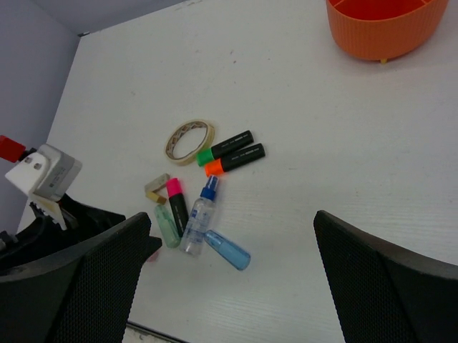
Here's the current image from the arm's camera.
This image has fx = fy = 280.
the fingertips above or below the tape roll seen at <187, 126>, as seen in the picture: below
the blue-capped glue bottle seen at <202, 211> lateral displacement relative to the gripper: left 0.050 metres
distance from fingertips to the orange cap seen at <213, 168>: 0.323 metres
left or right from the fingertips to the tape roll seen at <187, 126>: left
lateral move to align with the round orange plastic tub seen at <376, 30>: right 0.173 metres
